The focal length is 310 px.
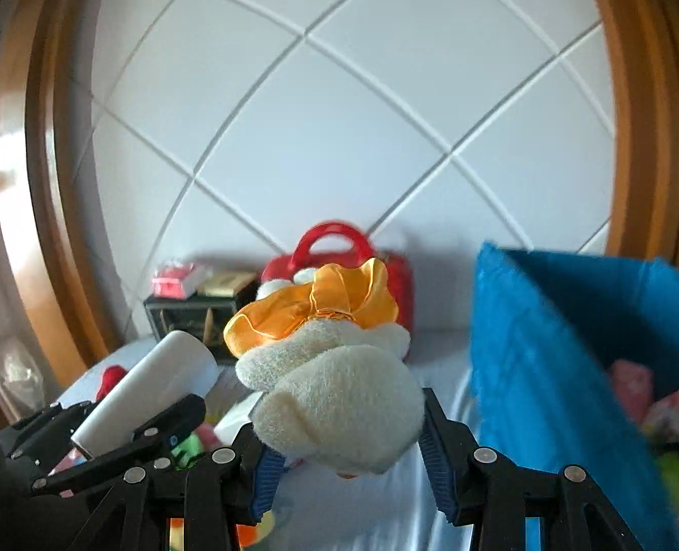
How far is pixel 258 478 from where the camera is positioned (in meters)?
0.065

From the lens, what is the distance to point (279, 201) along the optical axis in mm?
695

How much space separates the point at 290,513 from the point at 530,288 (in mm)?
430

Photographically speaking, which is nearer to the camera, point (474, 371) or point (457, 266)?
point (474, 371)

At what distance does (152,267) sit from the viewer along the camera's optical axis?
785mm

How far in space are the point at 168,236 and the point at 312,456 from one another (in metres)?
0.826

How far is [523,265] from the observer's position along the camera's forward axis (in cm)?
43.5

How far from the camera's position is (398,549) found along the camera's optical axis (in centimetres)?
28.1

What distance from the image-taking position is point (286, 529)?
1.062ft

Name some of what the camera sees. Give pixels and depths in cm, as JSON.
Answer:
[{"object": "orange satin bow", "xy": [348, 295], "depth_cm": 12.2}, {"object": "blue fuzzy fabric bin", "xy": [539, 373], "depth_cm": 21.1}]

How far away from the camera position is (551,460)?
0.525 ft

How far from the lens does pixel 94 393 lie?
591mm

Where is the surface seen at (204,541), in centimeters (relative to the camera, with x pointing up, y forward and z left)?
(-4.9, 3.9, 2.7)

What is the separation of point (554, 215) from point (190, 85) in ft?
3.054

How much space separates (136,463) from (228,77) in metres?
0.755

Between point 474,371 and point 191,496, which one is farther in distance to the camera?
point 474,371

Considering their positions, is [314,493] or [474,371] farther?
[474,371]

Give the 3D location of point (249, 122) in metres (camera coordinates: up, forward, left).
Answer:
(0.350, 0.631, 0.203)
